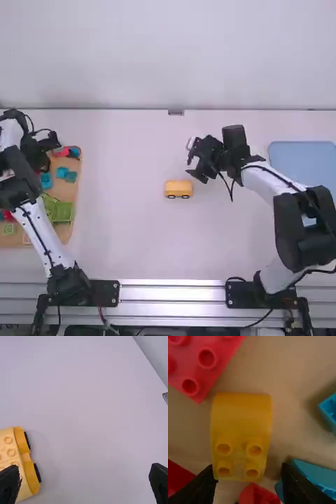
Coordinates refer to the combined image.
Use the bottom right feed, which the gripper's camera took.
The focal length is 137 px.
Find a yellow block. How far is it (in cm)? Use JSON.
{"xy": [240, 437], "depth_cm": 7.2}
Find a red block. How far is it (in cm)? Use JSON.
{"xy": [193, 364], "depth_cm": 6.8}
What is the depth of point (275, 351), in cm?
7.3
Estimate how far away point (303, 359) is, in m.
0.074
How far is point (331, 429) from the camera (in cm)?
8.8
